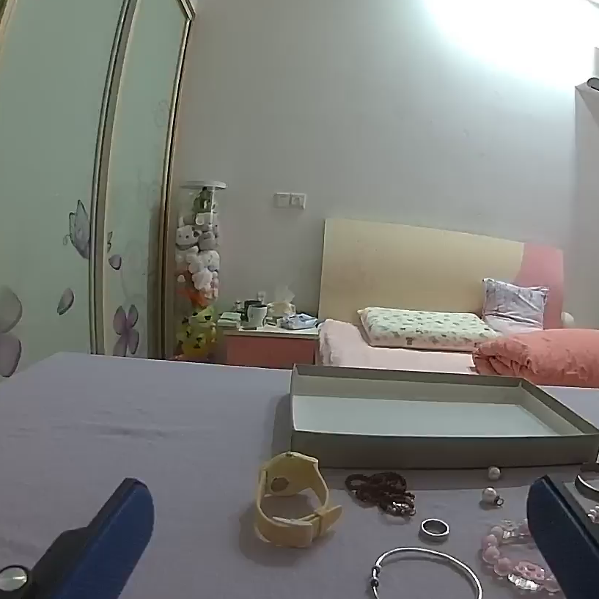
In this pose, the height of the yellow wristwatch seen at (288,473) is 3.7 cm.
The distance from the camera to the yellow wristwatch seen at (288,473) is 33.4 cm.
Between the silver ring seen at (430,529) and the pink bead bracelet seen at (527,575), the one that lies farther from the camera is the silver ring.
